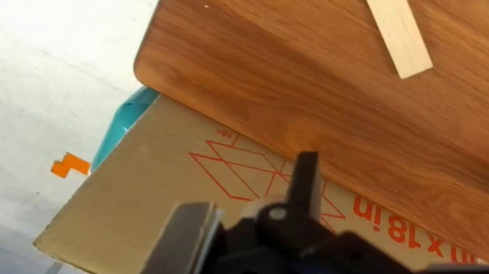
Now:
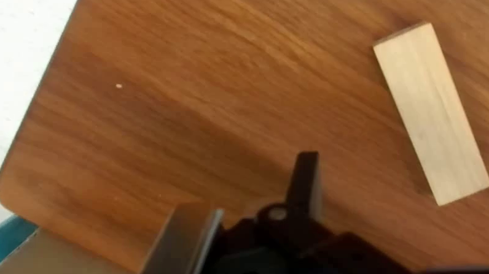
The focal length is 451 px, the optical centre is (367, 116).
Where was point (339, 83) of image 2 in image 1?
[339, 4]
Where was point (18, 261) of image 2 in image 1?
[154, 112]
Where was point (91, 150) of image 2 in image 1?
[190, 46]
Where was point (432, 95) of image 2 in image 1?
[394, 11]
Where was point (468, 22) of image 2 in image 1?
out of view
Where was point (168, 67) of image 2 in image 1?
out of view
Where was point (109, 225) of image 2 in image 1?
[203, 93]
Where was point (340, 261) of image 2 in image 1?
on the gripper
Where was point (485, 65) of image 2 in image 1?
out of view
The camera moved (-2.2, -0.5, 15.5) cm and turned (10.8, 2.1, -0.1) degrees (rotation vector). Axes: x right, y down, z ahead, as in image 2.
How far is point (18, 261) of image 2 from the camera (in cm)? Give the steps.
In image 1: (154, 112)
Lens distortion: small
Without the rotation = (154, 112) rotated by (-10.8, -2.1, 0.1) degrees = (130, 198)
Parallax in x = 130 - 18 = 112 px
Pixels from centre = 130 - 367 = -237 px
Depth = (focal length · move right - pixels from centre · move ahead) / parallax = (451 · (-2.2) - (-237) · 15.5) / 112 = (-992.2 - (-3673.5)) / 112 = 2681.3 / 112 = 23.9 cm
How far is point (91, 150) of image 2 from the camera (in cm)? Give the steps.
In image 1: (190, 46)
Lens distortion: small
Without the rotation = (190, 46) rotated by (-10.8, -2.1, 0.1) degrees = (173, 131)
Parallax in x = 173 - 91 = 82 px
Pixels from centre = 173 - 367 = -194 px
Depth = (focal length · move right - pixels from centre · move ahead) / parallax = (451 · (-2.2) - (-194) · 15.5) / 82 = (-992.2 - (-3007)) / 82 = 2014.8 / 82 = 24.6 cm
